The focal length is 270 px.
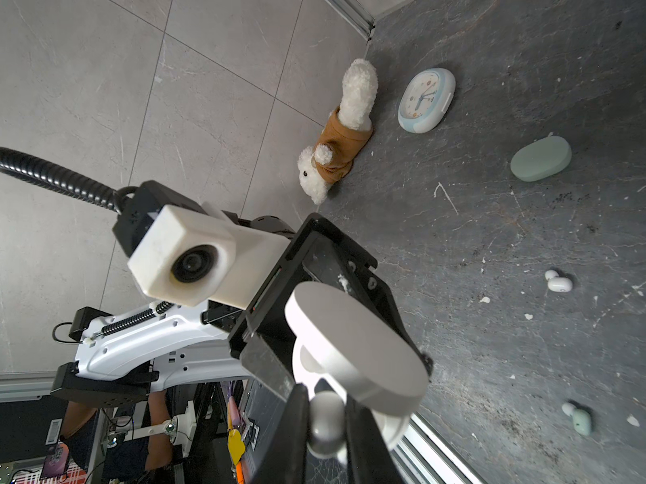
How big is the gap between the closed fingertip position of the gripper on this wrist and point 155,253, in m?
0.082

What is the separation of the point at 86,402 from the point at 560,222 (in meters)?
0.630

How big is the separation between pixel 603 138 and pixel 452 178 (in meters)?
0.177

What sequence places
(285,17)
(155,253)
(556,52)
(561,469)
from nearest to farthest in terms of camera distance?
(155,253) → (561,469) → (556,52) → (285,17)

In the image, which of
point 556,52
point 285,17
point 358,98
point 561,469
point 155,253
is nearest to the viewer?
point 155,253

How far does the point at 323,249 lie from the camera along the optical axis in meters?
0.150

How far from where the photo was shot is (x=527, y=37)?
0.390m

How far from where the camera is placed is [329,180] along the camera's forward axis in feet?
2.159

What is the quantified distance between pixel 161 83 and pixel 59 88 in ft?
0.549

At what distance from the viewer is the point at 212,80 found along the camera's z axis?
62.9cm

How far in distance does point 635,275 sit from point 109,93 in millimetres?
845

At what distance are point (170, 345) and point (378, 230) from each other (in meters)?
0.398

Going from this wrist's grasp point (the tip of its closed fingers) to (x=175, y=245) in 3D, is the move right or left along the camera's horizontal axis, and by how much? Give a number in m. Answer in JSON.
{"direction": "left", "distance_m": 0.057}

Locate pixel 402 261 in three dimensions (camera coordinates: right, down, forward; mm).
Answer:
(145, 33, 494)

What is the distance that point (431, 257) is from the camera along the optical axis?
1.464ft

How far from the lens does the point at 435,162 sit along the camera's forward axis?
0.477 meters

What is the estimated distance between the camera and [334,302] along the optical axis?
4.30 inches

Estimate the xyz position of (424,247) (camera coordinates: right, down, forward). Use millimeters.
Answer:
(174, 9, 461)

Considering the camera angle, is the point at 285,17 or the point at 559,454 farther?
the point at 285,17

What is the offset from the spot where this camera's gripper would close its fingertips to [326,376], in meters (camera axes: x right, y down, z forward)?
(0.000, 0.005, 0.025)

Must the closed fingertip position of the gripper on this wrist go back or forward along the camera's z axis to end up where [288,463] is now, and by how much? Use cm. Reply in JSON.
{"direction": "back", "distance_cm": 3.3}

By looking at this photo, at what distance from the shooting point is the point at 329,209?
717mm

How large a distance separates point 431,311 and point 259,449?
641 mm

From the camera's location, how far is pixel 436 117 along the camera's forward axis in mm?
468

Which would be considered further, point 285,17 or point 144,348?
point 285,17

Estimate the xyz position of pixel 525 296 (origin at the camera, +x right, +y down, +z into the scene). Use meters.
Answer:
(0.252, 0.063, 0.331)

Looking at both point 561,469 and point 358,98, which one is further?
point 358,98
